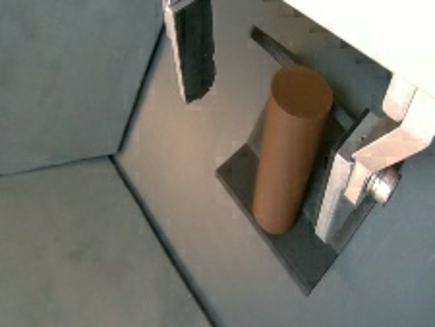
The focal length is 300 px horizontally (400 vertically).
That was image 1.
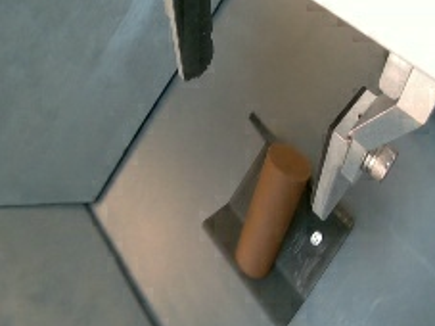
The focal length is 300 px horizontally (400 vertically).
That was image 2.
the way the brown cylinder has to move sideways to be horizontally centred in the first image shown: left.
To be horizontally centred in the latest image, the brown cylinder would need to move left.
